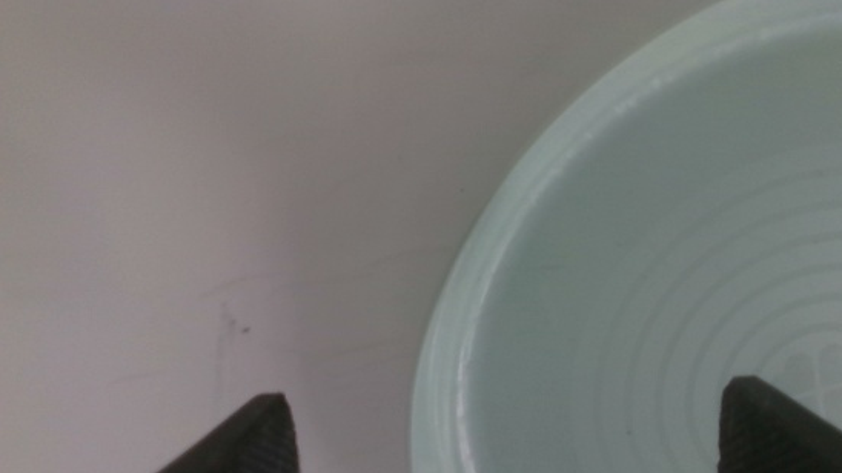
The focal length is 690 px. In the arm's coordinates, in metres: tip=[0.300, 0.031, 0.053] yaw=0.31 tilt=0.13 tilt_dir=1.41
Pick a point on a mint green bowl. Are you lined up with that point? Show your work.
Mint green bowl: at (727, 234)
Going straight down, the gripper lands at: (507, 375)
Gap right in the image ≈ 0.046 m
Gap up in the image ≈ 0.027 m
Image right, in the arm's axes = (cos(yaw), sin(yaw)) = (cos(0.31), sin(0.31)) = (0.952, 0.305)
Image up, in the arm's axes = (-sin(yaw), cos(yaw)) = (-0.305, 0.952)
Move = gap right × image right + gap up × image up = 0.046 × (0.952, 0.305) + 0.027 × (-0.305, 0.952) = (0.036, 0.040) m
Target = tip + move = (0.300, 0.031) + (0.036, 0.040) = (0.336, 0.071) m
Length of the move = √(0.036² + 0.040²) = 0.054 m
Lined up (within 0.02 m)? 0.054 ≥ 0.02, so no
